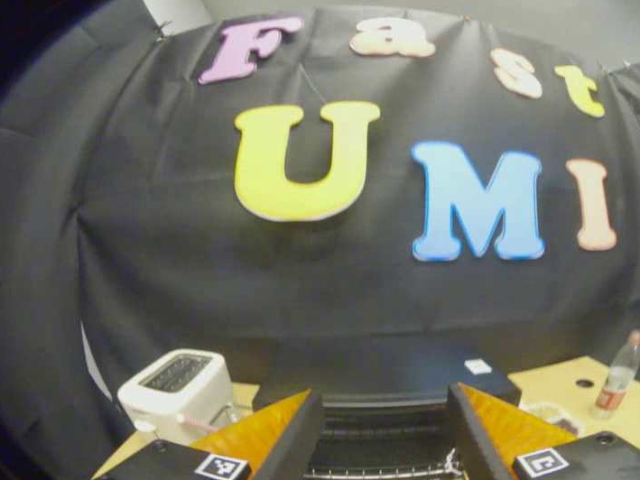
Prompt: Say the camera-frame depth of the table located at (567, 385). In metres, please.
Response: ~0.425 m

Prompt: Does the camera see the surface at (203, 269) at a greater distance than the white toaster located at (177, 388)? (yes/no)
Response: yes

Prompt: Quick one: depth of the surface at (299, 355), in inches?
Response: ~17.5 in

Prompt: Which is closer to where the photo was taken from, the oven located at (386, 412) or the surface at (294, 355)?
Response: the oven located at (386, 412)

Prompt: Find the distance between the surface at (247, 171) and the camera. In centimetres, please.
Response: ~63.9 cm

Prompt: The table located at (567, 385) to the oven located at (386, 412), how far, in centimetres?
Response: ~57.4 cm

